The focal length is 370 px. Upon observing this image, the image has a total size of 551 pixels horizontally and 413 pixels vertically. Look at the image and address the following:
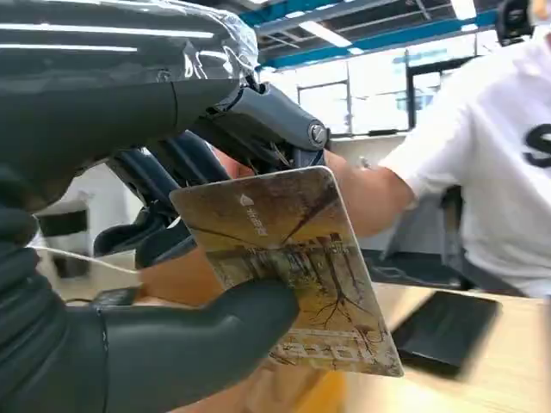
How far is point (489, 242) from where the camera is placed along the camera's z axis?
580 millimetres

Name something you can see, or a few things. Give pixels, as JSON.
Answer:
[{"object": "card", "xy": [303, 258]}]

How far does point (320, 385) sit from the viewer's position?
0.215 m

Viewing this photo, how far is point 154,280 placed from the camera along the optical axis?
1.056 feet

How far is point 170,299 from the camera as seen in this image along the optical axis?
315 millimetres

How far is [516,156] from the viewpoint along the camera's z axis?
50.6 centimetres

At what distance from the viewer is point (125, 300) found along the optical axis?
0.469 meters

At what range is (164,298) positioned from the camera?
31.8 centimetres
